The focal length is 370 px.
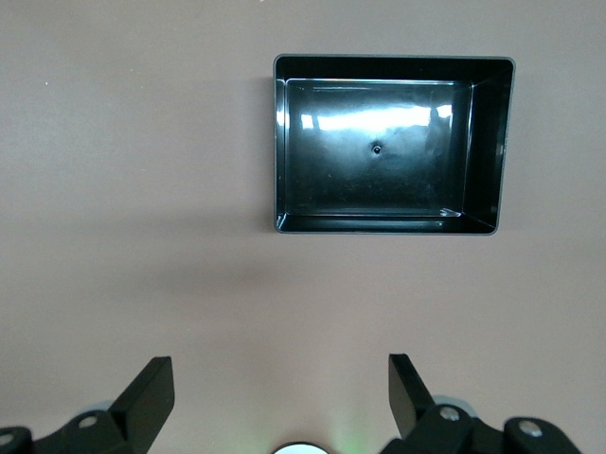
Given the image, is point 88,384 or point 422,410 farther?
point 88,384

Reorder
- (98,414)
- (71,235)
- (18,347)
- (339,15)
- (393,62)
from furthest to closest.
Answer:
1. (18,347)
2. (71,235)
3. (339,15)
4. (393,62)
5. (98,414)

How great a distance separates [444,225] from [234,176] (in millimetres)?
353

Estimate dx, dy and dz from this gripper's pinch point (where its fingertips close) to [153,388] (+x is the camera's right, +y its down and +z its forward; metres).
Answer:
(-0.043, -0.002, -0.034)

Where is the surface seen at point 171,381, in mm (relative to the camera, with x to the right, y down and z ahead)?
(-54, 63, 148)

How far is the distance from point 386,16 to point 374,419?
2.333ft

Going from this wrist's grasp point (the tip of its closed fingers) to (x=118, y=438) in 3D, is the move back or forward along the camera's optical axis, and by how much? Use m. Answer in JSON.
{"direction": "back", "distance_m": 0.068}

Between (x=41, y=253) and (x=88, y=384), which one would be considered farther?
(x=88, y=384)

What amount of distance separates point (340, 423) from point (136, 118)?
2.171ft

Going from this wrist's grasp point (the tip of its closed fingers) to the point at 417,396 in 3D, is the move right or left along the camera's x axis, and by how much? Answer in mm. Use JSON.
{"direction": "right", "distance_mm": 46}

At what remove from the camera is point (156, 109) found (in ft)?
1.943

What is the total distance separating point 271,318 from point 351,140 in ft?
1.120

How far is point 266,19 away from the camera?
56.6 centimetres

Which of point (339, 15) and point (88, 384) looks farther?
point (88, 384)

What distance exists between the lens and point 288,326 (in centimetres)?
66.4

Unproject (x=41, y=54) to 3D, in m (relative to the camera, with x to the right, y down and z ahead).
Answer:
(-0.420, -0.277, 0.577)

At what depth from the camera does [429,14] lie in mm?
565

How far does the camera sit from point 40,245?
637mm

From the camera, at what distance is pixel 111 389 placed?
691 millimetres

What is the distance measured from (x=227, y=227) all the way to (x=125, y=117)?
244 millimetres

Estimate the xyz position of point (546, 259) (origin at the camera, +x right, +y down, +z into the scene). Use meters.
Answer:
(0.422, 0.055, 0.635)

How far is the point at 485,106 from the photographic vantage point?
55.7 cm

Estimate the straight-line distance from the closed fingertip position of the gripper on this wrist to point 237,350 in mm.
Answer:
549

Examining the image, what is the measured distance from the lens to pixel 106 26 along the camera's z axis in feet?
1.865

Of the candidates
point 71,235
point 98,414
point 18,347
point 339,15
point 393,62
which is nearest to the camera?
point 98,414

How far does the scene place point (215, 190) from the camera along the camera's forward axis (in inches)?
24.32

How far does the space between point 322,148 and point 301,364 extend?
0.394m
